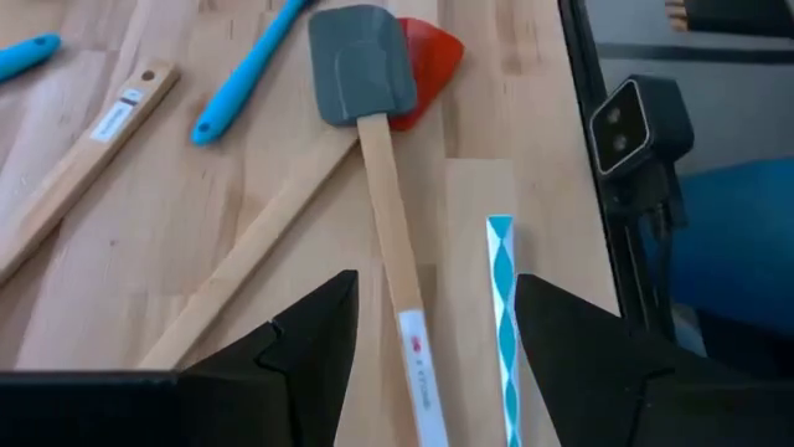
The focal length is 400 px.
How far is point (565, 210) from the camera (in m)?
0.246
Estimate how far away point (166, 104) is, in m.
0.261
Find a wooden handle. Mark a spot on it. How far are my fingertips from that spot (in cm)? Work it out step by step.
Where the fingertips would meet: at (437, 297), depth ≈ 11.0 cm
Wooden handle: at (34, 219), depth ≈ 22.1 cm
Ahead = object depth - fingertip depth = 22.1 - 11.0 = 11.1 cm
Right of the fingertips ≈ -21.4 cm
Down from the fingertips ≈ -2.4 cm
Distance = √(ahead² + right² + down²) = √(11.1² + (-21.4)² + (-2.4)²) = 24.2 cm
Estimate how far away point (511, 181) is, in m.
0.252
